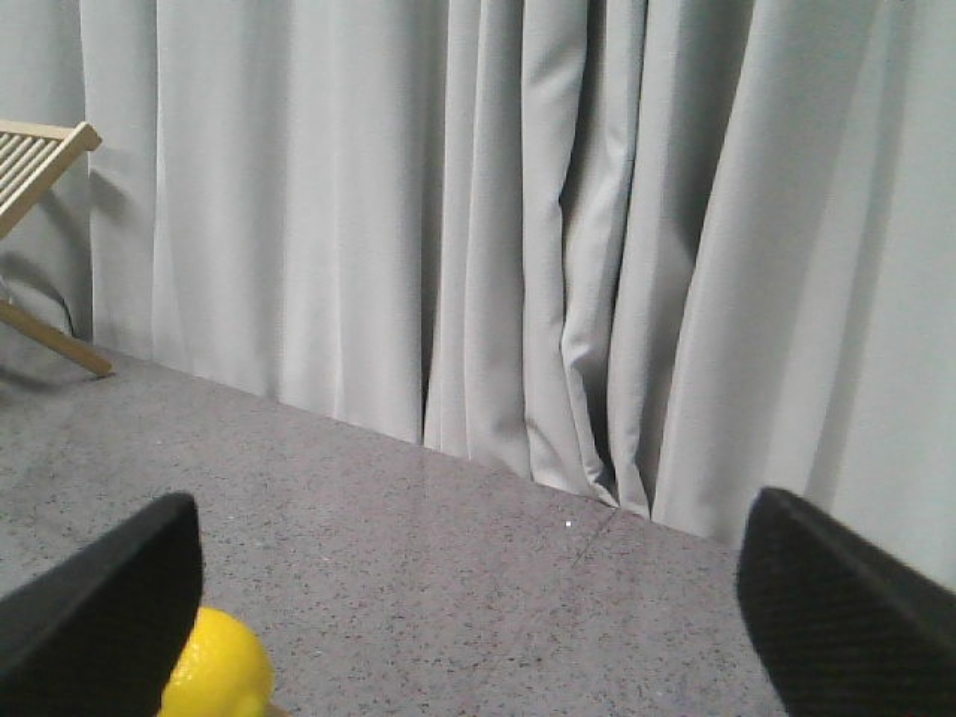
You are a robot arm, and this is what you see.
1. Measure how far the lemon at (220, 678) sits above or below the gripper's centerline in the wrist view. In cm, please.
Down 17.3 centimeters.
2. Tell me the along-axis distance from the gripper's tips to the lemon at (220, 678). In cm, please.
14.6 centimeters.
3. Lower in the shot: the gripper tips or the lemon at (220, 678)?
The lemon at (220, 678).
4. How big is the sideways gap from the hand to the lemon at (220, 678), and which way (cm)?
Left 11.0 centimeters.
